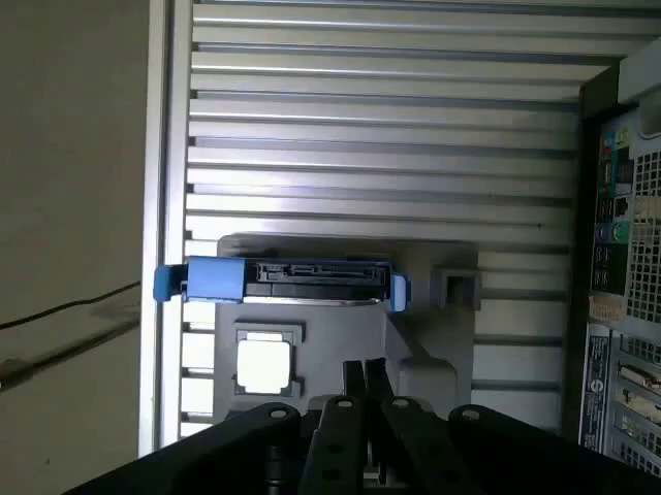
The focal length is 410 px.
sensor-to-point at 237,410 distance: 338 millimetres
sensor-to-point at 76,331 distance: 1176 millimetres
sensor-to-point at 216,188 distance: 347 millimetres
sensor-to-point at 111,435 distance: 1178 millimetres
